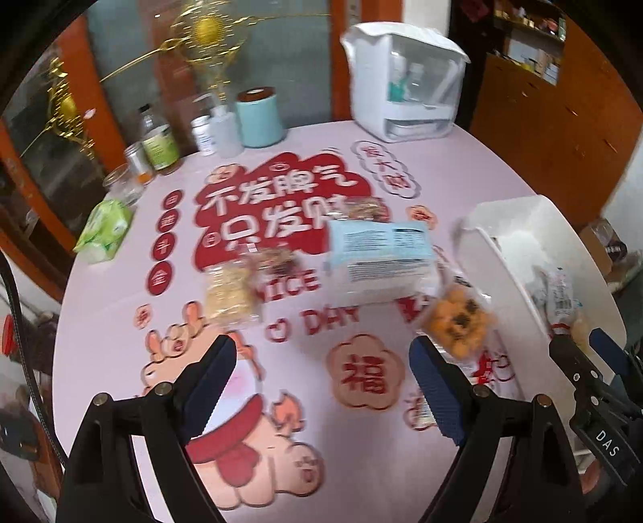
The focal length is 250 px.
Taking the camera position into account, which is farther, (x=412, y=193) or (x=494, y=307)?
(x=412, y=193)

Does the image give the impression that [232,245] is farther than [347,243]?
Yes

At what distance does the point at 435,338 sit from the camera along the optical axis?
240 millimetres

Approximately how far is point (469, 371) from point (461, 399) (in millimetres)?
237

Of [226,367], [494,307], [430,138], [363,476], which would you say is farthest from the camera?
[430,138]

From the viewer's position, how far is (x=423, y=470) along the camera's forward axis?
0.188 meters

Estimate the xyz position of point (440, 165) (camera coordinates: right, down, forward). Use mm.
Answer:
(272, -242, 473)

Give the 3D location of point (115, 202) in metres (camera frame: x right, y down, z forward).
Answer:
(-0.437, -0.150, 0.378)

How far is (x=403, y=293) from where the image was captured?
0.292 metres

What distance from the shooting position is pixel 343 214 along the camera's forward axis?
364mm

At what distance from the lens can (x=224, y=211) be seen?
0.407m

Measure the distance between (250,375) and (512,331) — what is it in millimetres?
321

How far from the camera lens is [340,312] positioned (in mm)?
299

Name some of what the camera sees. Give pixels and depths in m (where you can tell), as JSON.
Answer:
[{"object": "dark snack pack", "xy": [281, 259], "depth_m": 0.308}, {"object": "orange snack bag", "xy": [456, 322], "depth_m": 0.239}, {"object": "teal canister", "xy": [259, 116], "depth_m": 0.460}, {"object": "pale cracker bag", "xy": [231, 296], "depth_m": 0.282}, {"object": "green tissue pack", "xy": [107, 229]}, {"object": "large blue-and-white pack", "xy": [380, 257], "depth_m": 0.309}]

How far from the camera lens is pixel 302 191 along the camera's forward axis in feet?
1.393

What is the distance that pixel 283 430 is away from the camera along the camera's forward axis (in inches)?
8.84

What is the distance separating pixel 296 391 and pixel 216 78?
677 mm

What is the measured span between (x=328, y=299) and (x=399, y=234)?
12.9 centimetres
